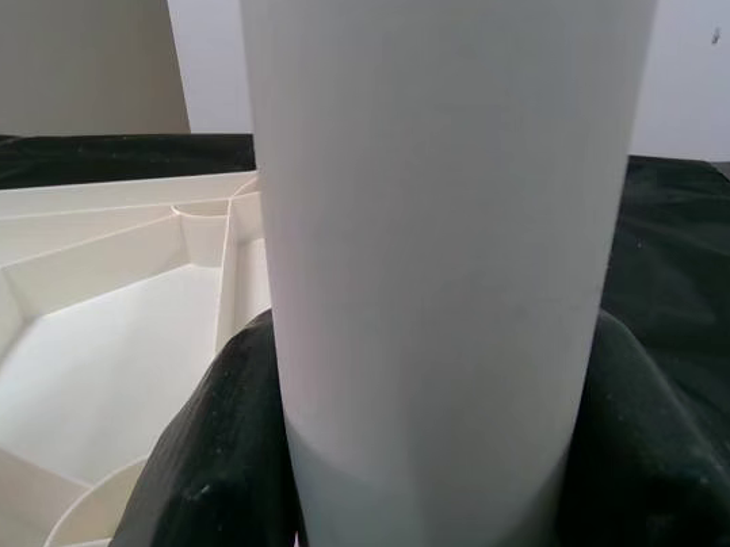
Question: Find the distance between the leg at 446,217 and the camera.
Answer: 51 millimetres

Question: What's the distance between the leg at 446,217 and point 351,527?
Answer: 37 millimetres

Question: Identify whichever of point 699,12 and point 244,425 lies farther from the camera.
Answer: point 699,12

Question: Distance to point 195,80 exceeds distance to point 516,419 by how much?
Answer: 546 millimetres

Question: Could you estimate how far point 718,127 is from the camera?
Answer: 457 millimetres

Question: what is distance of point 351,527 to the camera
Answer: 62 millimetres

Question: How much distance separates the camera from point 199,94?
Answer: 606 millimetres

